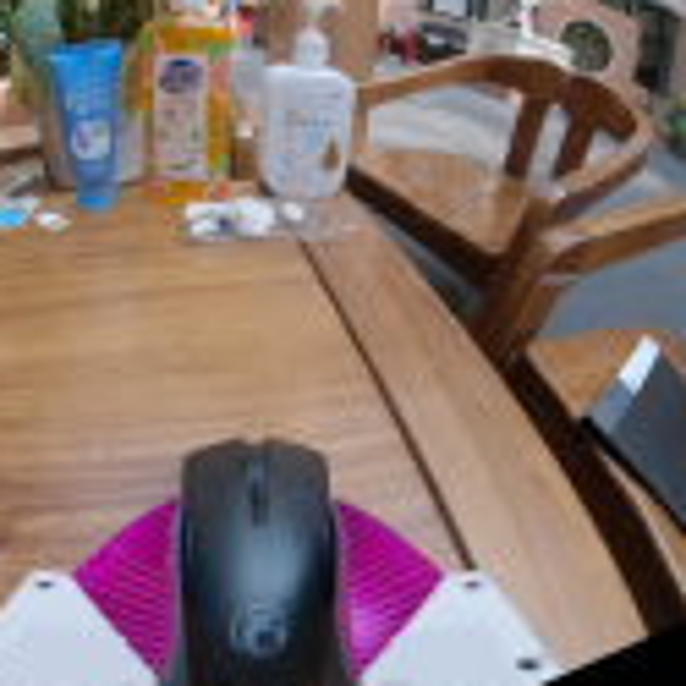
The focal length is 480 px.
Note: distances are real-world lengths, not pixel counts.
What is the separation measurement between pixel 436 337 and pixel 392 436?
0.311ft

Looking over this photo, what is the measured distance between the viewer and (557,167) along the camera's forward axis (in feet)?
3.761

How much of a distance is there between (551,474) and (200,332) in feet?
0.749

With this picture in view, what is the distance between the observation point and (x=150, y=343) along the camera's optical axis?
0.902 ft

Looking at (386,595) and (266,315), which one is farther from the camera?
(266,315)

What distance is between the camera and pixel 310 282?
0.352 m

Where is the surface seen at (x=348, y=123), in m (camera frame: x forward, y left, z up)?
(0.428, -0.012, 0.209)

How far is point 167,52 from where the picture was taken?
32.5 cm

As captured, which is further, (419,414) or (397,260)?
(397,260)

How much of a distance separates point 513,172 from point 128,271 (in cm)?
123.3

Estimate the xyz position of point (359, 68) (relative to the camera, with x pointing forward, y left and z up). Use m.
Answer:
(1.404, -0.090, 0.897)

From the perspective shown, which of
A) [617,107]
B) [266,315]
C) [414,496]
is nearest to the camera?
[414,496]

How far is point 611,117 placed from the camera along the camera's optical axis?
0.951m

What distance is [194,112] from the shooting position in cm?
36.6

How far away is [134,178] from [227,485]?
1.427ft

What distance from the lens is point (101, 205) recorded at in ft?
1.318

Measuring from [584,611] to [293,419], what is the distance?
18.7 centimetres

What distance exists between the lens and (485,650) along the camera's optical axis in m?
0.080

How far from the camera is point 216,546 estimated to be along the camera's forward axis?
0.399 ft

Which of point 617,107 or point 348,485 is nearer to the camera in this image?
point 348,485

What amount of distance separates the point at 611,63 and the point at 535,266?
6267 millimetres

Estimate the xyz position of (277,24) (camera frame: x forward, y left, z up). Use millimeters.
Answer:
(1339, 172, 1060)

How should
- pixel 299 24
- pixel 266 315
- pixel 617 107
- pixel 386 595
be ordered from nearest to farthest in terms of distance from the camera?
pixel 386 595, pixel 266 315, pixel 617 107, pixel 299 24
